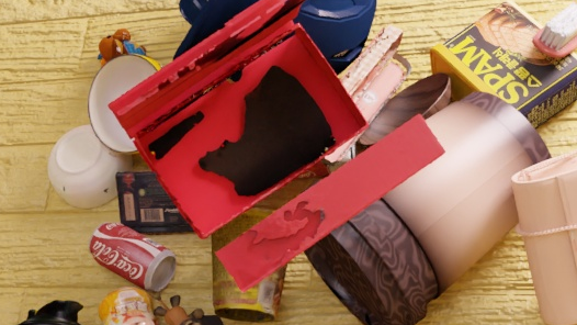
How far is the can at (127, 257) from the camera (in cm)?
115.7
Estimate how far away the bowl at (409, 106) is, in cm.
111.3
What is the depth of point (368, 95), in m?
1.09
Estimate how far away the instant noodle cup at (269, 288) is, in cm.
108.4
